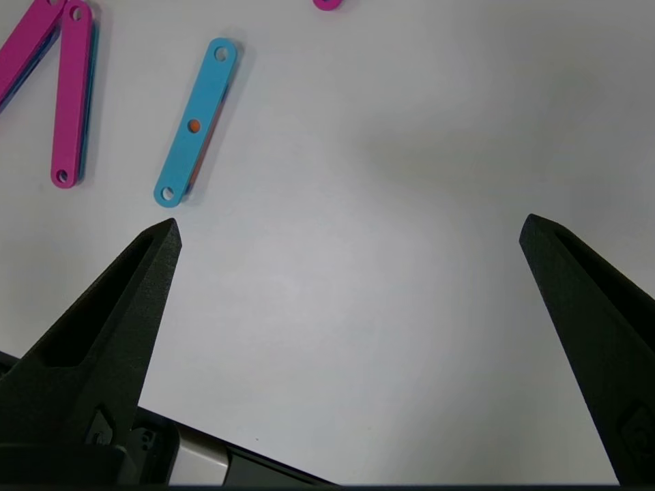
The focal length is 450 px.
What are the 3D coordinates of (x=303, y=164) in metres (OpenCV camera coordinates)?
(-0.017, -0.055, 0.306)

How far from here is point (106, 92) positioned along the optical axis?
1.041 ft

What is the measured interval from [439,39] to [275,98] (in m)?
0.112

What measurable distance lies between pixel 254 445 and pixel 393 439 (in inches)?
4.22

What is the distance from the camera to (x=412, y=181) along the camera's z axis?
0.298 meters

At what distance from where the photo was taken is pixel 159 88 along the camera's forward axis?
312 millimetres

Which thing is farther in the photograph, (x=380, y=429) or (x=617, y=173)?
(x=380, y=429)

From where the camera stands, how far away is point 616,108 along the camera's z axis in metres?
0.278

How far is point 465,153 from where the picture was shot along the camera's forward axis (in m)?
0.292

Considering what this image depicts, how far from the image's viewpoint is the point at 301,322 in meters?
0.321

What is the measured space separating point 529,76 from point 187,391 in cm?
32.7

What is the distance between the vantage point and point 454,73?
286 millimetres

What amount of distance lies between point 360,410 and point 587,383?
0.246 metres

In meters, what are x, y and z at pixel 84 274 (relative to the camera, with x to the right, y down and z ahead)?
(-0.190, 0.023, 0.341)

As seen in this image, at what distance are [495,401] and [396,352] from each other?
0.077 meters

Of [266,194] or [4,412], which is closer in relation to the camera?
[4,412]

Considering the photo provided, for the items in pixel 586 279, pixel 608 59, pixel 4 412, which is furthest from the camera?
pixel 608 59

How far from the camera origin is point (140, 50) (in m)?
0.310

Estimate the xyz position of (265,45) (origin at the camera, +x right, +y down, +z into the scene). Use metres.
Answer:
(-0.042, -0.134, 0.298)

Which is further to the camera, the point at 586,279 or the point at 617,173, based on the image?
the point at 617,173

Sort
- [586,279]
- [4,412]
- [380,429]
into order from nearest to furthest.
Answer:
[4,412] → [586,279] → [380,429]

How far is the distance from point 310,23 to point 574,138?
18.4 centimetres

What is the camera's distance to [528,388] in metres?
0.306
